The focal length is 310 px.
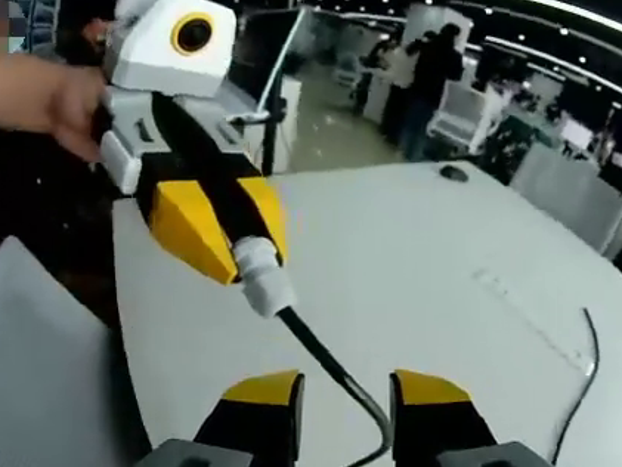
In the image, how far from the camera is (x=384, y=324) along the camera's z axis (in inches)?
16.18

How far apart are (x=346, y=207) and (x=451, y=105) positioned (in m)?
2.29

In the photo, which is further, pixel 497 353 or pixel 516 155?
pixel 516 155

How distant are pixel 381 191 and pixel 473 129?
6.893ft

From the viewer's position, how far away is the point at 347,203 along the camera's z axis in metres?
0.67

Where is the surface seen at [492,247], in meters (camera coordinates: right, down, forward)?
(0.410, 0.035, 0.623)

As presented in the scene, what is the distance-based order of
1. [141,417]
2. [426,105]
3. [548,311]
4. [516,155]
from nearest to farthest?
[141,417]
[548,311]
[516,155]
[426,105]

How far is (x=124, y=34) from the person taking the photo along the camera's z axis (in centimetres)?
12.3

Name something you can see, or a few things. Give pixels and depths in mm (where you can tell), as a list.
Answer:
- gland (265, 281): 120 mm
- cable (334, 365)

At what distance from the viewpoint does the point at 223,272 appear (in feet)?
0.40

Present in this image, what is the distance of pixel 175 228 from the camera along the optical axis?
127mm

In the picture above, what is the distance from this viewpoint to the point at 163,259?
0.44 meters

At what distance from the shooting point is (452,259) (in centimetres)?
56.2

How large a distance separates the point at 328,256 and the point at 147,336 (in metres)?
0.31

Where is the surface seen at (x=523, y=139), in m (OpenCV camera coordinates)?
(1.807, -0.797, 2.134)

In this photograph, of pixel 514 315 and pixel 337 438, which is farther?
pixel 514 315

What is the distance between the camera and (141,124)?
141 millimetres

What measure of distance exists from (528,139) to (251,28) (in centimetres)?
244.9
